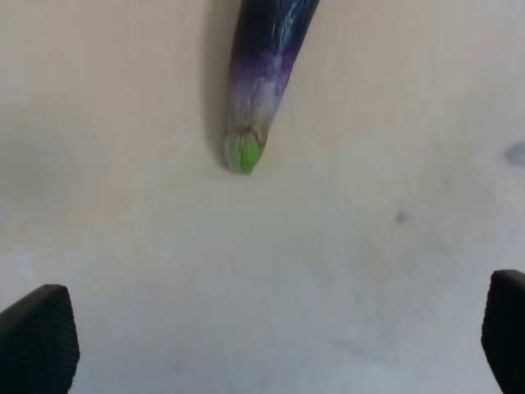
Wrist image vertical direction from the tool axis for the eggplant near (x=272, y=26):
up
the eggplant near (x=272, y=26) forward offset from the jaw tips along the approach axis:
7.9 inches
